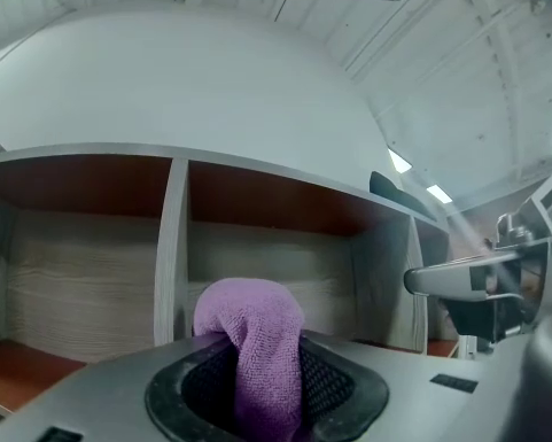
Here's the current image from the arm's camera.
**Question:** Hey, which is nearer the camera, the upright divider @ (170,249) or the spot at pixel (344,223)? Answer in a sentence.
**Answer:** Of the upright divider @ (170,249) and the spot at pixel (344,223), the lower depth value goes to the upright divider @ (170,249).

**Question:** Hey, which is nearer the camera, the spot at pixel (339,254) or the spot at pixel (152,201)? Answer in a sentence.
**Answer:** Of the spot at pixel (339,254) and the spot at pixel (152,201), the lower depth value goes to the spot at pixel (152,201).

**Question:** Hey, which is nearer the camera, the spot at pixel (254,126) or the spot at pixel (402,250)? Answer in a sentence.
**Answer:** Of the spot at pixel (254,126) and the spot at pixel (402,250), the lower depth value goes to the spot at pixel (402,250).

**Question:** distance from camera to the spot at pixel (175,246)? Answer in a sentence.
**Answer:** Measured from the camera, the spot at pixel (175,246) is 9.2 cm away.

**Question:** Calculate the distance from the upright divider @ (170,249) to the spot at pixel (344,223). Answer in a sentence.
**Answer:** The vector from the upright divider @ (170,249) to the spot at pixel (344,223) has a length of 24.9 cm.

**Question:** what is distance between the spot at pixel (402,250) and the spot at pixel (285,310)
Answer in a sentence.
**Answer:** The segment joining the spot at pixel (402,250) and the spot at pixel (285,310) has a length of 24.2 cm.

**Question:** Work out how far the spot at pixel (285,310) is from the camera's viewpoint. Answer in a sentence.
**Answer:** The distance between the lens and the spot at pixel (285,310) is 9.4 cm.

